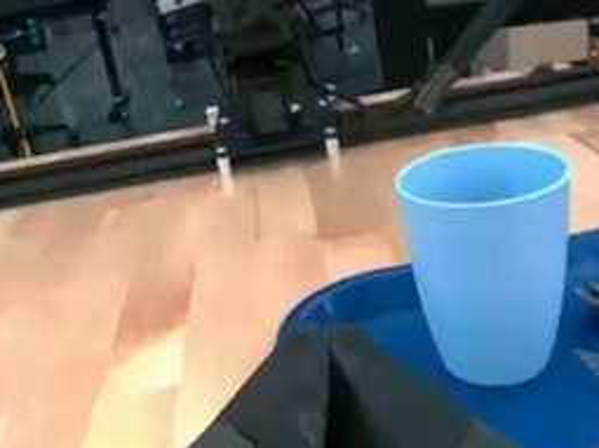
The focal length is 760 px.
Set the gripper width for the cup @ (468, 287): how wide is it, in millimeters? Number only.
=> 68
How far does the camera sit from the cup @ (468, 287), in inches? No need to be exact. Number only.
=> 13
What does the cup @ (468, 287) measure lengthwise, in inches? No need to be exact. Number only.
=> 5
